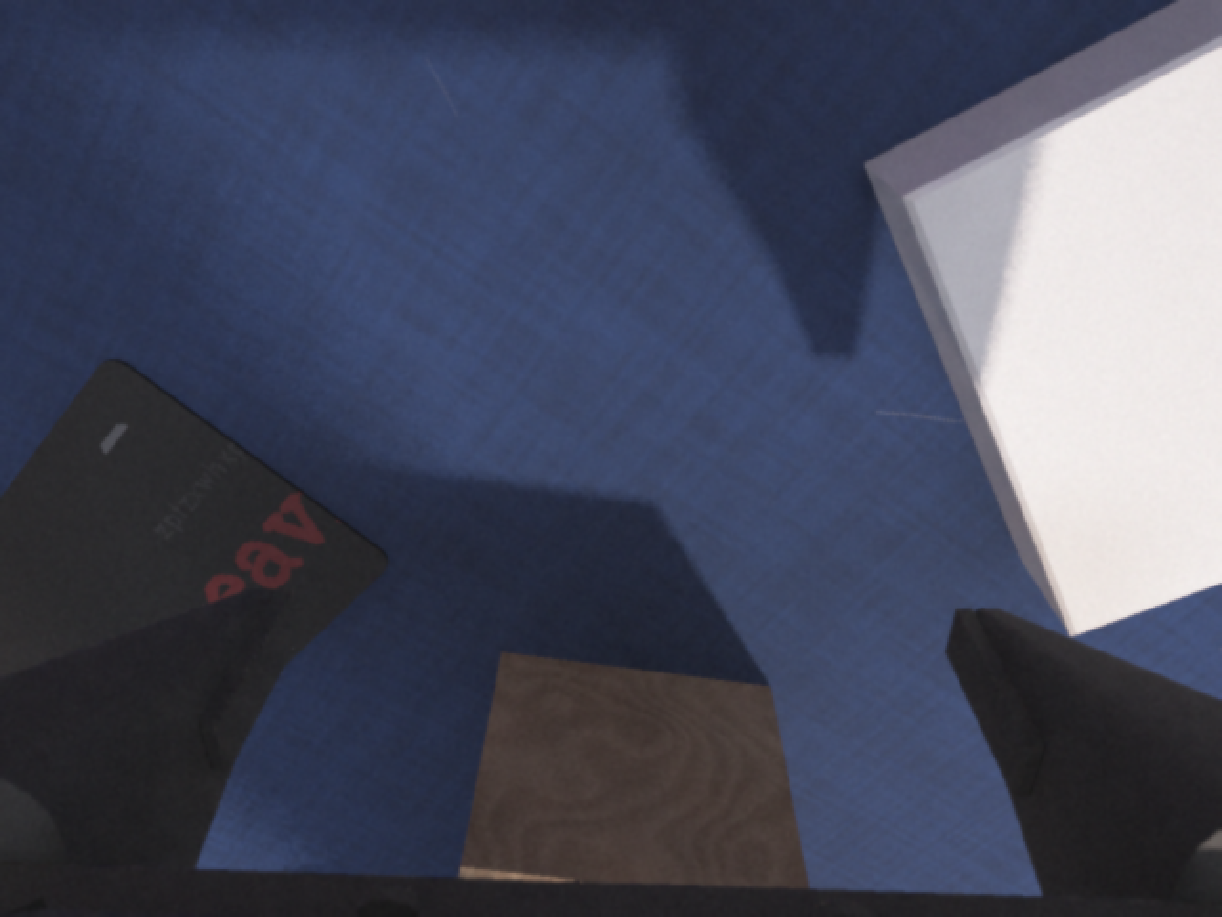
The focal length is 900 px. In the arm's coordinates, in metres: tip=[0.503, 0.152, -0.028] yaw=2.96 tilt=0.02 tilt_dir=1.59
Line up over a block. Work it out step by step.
Block: at (631, 780)
Spot straight below the gripper: (623, 498)
Offset right in the picture ≈ 0.002 m
Offset up in the picture ≈ -0.036 m
Picture right, in the arm's axes = (cos(yaw), sin(yaw)) = (cos(2.96), sin(2.96)) = (-0.984, 0.181)
Picture up, in the arm's axes = (-sin(yaw), cos(yaw)) = (-0.181, -0.984)
Move = offset right · picture right + offset up · picture up = 0.002 · (-0.984, 0.181) + (-0.036) · (-0.181, -0.984) = (0.005, 0.036) m
New position = tip + move = (0.503, 0.152) + (0.005, 0.036) = (0.508, 0.188) m
Length of the move = √(0.005² + 0.036²) = 0.036 m
Lined up before the move (within 0.02 m)? 0.036 ≥ 0.02, so no
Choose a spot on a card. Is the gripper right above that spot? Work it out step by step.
Card: at (157, 526)
Spot straight below the gripper: (623, 498)
Offset right in the picture ≈ -0.078 m
Offset up in the picture ≈ -0.006 m
Picture right, in the arm's axes = (cos(yaw), sin(yaw)) = (cos(2.96), sin(2.96)) = (-0.984, 0.181)
Picture up, in the arm's axes = (-sin(yaw), cos(yaw)) = (-0.181, -0.984)
Move = offset right · picture right + offset up · picture up = -0.078 · (-0.984, 0.181) + (-0.006) · (-0.181, -0.984) = (0.078, -0.008) m
New position = tip + move = (0.503, 0.152) + (0.078, -0.008) = (0.581, 0.144) m
Length of the move = √(0.078² + (-0.008)²) = 0.078 m
Lined up (within 0.02 m)? 0.078 ≥ 0.02, so no
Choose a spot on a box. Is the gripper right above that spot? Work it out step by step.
Box: at (1085, 306)
Spot straight below the gripper: (623, 498)
Offset right in the picture ≈ 0.055 m
Offset up in the picture ≈ 0.041 m
Picture right, in the arm's axes = (cos(yaw), sin(yaw)) = (cos(2.96), sin(2.96)) = (-0.984, 0.181)
Picture up, in the arm's axes = (-sin(yaw), cos(yaw)) = (-0.181, -0.984)
Move = offset right · picture right + offset up · picture up = 0.055 · (-0.984, 0.181) + 0.041 · (-0.181, -0.984) = (-0.062, -0.030) m
New position = tip + move = (0.503, 0.152) + (-0.062, -0.030) = (0.441, 0.122) m
Length of the move = √((-0.062)² + (-0.030)²) = 0.069 m
Lined up (within 0.02 m)? 0.069 ≥ 0.02, so no
